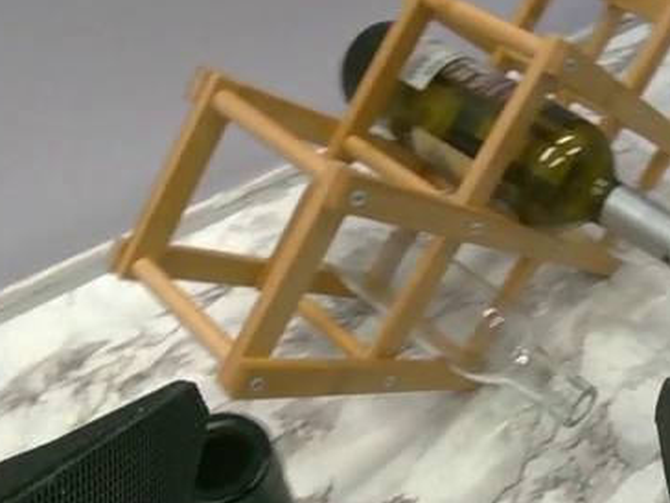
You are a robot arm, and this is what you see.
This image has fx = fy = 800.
how far away is the spot at (50, 402) from the camera in this shot
Measure in inches.
24.0 in

Find the distance between the spot at (534, 430) and the camera. Measure in inches.
20.7 in

Where along the depth axis is the spot at (324, 188), counting from the camera in inches?
14.7 in

Tell me the distance from the camera to the spot at (464, 17). Measure in inches.
18.6 in

Estimate the camera's range to the spot at (624, 454). Measure in inches.
19.7 in

What is the true 3D distance from the spot at (135, 94) to the spot at (624, 454) in inches?
18.1 in

